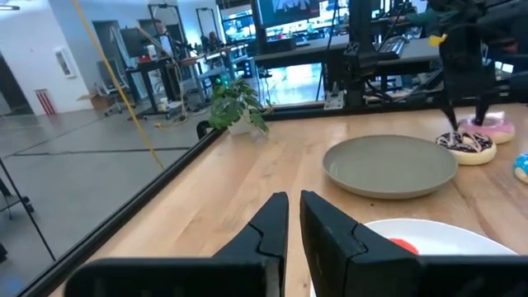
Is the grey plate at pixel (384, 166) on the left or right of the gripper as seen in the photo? Pretty sure it's right.
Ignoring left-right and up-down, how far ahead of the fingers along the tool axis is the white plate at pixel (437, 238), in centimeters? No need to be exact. Around 14 centimeters forward.
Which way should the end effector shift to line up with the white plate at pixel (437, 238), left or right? That's right.
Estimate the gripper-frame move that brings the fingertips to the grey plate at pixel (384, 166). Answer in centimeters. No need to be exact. In the end effector's own frame, reaching the grey plate at pixel (384, 166) takes a move of 19 centimeters right, 12 centimeters down and 32 centimeters forward.
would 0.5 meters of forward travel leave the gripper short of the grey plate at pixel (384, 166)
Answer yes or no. No
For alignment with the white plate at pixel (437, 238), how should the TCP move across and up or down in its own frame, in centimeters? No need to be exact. It's 18 centimeters right and 13 centimeters down in the gripper's frame.
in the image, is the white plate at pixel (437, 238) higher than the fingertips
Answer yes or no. No.
